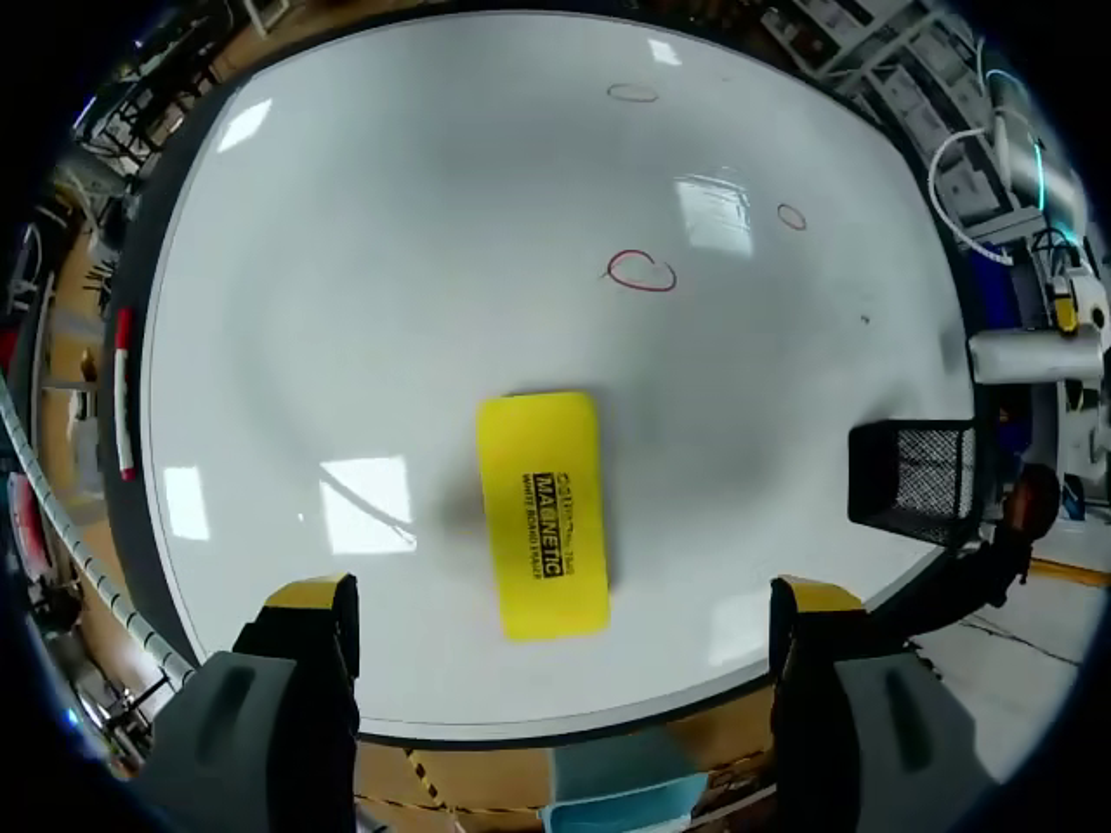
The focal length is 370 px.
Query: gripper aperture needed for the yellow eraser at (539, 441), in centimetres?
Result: 4.7 centimetres
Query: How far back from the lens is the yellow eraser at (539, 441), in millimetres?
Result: The depth is 145 millimetres.
